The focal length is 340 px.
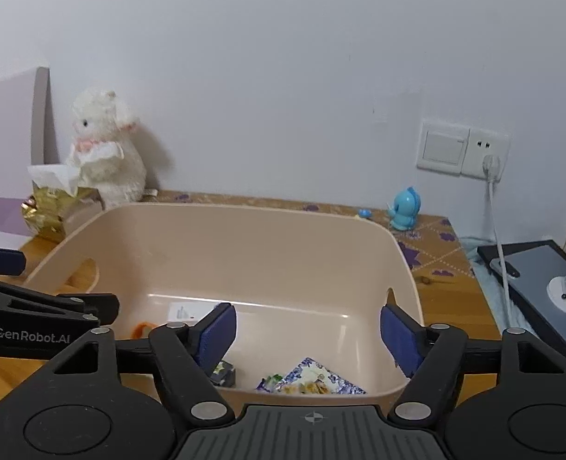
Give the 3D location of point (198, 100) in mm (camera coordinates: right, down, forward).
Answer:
(-159, -234, 589)

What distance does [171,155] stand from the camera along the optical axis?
2.134ft

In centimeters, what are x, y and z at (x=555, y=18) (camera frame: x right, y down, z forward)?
(47.7, -38.7, 38.5)

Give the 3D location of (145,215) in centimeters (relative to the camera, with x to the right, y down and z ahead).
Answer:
(-14.9, -1.6, 35.3)

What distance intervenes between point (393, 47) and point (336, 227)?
359mm

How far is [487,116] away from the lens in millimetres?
512

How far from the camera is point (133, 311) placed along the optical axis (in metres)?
0.37

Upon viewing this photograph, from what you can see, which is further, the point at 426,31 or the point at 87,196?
the point at 87,196

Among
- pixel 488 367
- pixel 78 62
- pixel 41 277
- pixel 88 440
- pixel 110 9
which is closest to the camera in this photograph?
pixel 88 440

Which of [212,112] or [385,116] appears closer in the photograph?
[385,116]

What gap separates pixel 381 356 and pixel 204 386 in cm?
25.1

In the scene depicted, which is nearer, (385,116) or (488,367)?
(488,367)

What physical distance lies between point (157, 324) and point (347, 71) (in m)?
0.47

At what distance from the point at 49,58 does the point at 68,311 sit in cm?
74.3

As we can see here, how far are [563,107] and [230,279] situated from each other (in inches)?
25.81

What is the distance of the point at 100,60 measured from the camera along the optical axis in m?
0.57

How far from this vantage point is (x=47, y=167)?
1.587ft

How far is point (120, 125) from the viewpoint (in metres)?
0.54

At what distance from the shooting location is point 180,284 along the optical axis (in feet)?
1.28

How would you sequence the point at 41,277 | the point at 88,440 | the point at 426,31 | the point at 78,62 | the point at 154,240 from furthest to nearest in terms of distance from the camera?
the point at 78,62 > the point at 426,31 > the point at 154,240 > the point at 41,277 > the point at 88,440

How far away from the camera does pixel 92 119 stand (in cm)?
52.1

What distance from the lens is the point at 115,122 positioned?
539mm

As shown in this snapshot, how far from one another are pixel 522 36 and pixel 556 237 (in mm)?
439
